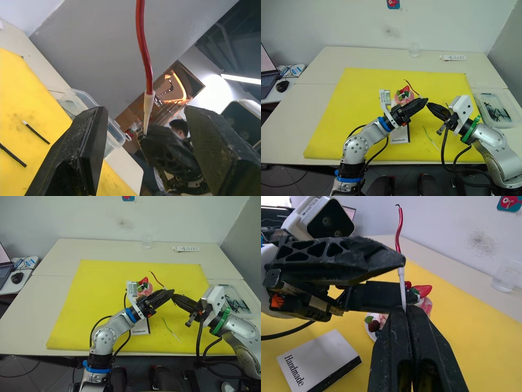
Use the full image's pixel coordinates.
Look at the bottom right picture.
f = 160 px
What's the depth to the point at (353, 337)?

Approximately 253 mm.

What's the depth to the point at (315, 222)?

Approximately 141 mm.

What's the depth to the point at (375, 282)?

Approximately 144 mm.

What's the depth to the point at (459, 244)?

Approximately 697 mm.

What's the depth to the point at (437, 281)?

Approximately 477 mm.

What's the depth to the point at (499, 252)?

Approximately 595 mm.

